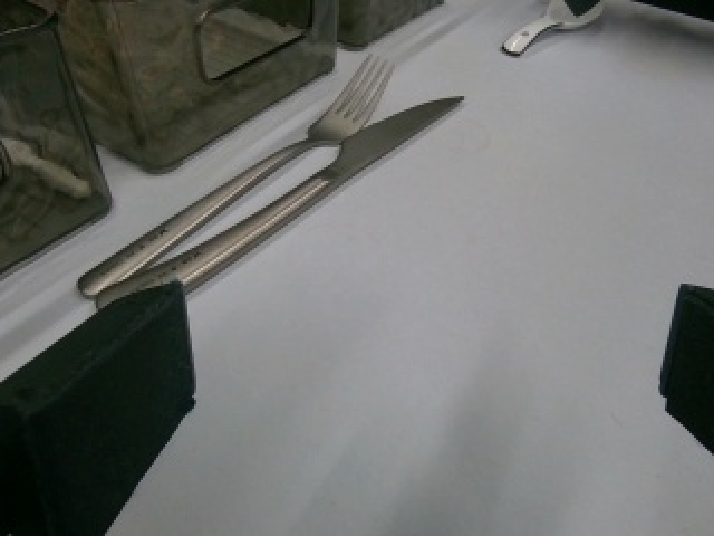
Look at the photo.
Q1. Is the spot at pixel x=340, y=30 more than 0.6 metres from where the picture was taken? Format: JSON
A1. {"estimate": false}

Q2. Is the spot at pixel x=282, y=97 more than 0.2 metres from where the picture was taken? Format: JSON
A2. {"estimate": true}

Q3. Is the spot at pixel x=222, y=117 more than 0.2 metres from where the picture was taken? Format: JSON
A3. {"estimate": true}

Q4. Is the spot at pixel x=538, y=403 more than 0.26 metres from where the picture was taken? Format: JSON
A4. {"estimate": false}

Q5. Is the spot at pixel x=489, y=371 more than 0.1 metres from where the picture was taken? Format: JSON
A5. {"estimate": true}

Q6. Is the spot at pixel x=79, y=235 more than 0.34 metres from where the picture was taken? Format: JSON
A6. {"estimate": false}

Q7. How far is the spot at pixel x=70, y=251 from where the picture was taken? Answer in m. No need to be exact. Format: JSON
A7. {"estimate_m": 0.19}

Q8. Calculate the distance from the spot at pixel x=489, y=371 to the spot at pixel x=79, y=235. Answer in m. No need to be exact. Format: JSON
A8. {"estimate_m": 0.17}

